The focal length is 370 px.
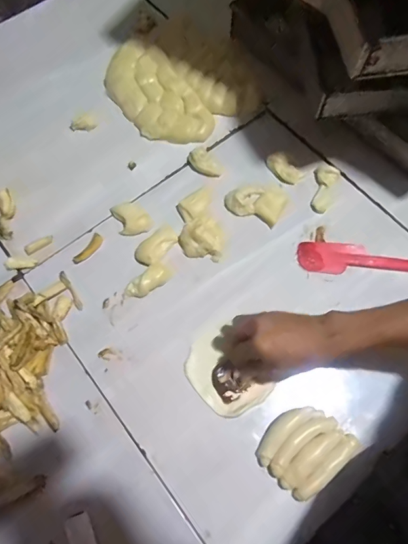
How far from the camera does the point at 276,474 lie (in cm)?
43.7

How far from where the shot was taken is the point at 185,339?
1.652 feet

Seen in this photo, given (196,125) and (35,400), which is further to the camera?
(196,125)

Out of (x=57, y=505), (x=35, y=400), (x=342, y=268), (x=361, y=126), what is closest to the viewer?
(x=57, y=505)

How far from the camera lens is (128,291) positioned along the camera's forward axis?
1.718 feet

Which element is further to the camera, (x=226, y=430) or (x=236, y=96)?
(x=236, y=96)

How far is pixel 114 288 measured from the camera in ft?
1.750

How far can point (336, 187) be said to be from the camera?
1.950 feet

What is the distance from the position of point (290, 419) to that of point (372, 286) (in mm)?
228

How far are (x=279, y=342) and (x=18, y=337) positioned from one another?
0.336 m

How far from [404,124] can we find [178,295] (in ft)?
1.385

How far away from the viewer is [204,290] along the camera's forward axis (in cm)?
53.1

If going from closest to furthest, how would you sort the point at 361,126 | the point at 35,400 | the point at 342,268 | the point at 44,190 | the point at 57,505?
the point at 57,505, the point at 35,400, the point at 342,268, the point at 361,126, the point at 44,190

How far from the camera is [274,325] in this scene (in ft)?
1.364

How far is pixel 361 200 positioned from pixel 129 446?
500mm

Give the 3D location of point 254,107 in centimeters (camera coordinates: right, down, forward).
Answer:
(8.6, -28.3, 63.5)

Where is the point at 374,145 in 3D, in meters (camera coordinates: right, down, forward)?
(0.284, -0.211, 0.619)

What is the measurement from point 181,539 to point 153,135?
0.591 meters

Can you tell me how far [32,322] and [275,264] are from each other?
351mm

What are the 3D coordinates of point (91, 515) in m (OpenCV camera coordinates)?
(-0.129, 0.279, 0.417)

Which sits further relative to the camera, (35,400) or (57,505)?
(35,400)

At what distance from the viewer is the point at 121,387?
1.590 feet

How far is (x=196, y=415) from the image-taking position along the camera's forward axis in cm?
47.2
